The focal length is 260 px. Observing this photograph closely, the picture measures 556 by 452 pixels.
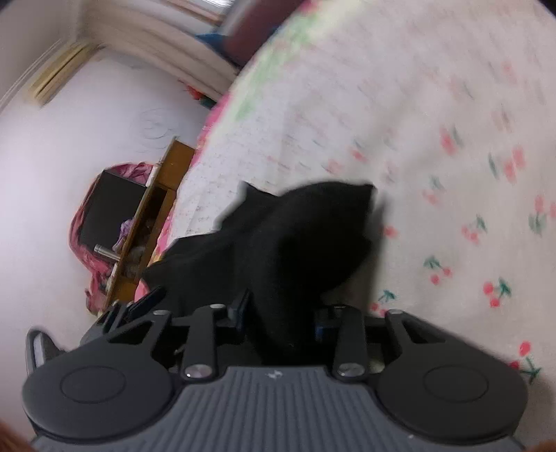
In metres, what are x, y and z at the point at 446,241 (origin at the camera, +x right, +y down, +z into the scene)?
(0.090, 0.003, 0.113)

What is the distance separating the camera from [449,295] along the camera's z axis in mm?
101

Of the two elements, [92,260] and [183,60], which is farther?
[183,60]

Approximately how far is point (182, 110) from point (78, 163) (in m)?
1.172

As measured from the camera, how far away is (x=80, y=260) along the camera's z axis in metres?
1.569

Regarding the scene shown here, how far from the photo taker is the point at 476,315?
0.084m

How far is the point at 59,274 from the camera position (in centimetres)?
148.8

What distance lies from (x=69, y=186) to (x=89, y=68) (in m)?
1.395

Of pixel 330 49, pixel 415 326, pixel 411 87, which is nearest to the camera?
pixel 415 326

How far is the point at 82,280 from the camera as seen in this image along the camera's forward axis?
158.9 centimetres

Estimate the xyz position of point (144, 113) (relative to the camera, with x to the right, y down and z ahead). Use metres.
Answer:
(-1.257, -1.188, 2.085)

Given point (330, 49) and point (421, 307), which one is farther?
point (330, 49)

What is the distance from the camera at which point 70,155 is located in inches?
64.92

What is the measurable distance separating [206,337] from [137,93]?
281.4 centimetres

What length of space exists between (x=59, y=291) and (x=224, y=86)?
233.1 centimetres

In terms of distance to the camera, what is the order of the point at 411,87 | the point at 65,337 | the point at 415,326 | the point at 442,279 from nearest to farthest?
1. the point at 415,326
2. the point at 442,279
3. the point at 411,87
4. the point at 65,337

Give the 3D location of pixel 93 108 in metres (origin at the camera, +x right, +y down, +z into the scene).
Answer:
(-1.717, -1.212, 1.798)

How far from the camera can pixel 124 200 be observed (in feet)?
5.831

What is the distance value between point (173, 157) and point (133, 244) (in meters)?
0.650

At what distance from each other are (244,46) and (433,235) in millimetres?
2396

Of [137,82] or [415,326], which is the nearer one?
[415,326]

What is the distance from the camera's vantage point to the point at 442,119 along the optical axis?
13.8 cm

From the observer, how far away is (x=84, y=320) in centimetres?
153.3
